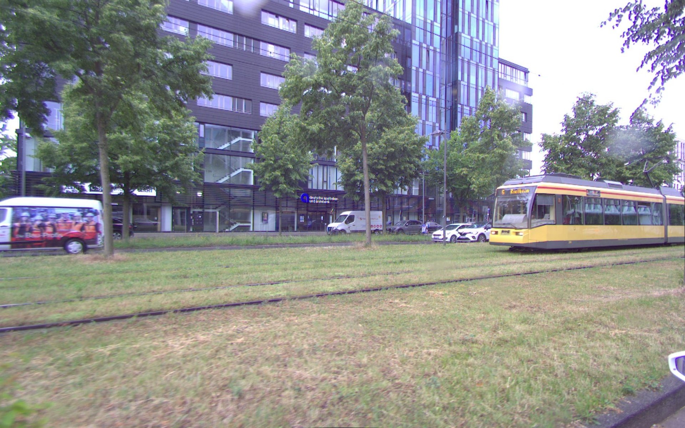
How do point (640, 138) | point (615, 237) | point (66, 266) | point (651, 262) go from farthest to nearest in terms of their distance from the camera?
point (640, 138)
point (615, 237)
point (651, 262)
point (66, 266)

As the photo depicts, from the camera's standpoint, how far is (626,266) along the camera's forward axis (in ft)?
33.4

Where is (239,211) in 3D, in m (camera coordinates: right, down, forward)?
(-12.42, -0.55, 41.18)

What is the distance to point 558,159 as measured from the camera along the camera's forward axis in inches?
1036

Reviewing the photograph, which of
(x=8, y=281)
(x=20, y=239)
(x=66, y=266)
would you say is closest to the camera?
(x=8, y=281)

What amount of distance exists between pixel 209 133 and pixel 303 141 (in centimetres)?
2596

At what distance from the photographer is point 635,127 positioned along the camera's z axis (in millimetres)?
30515

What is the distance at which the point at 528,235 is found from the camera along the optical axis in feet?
49.0

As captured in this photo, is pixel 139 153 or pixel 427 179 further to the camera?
pixel 427 179

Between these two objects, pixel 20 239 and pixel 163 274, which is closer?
pixel 163 274

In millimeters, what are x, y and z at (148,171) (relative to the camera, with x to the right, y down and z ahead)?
(-11726, -2572, 20937)

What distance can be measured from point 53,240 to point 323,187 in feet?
100

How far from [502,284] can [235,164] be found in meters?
37.8

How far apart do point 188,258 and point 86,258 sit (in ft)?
9.75

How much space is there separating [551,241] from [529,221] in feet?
4.10

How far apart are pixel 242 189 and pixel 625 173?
1426 inches

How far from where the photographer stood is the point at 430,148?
118 ft

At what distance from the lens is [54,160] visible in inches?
753

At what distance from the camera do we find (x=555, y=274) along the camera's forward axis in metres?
8.84

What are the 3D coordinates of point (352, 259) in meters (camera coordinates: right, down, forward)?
(0.24, 1.29, 10.94)

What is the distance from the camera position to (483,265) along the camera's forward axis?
9867mm

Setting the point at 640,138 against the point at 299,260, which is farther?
the point at 640,138

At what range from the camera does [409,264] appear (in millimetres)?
9951
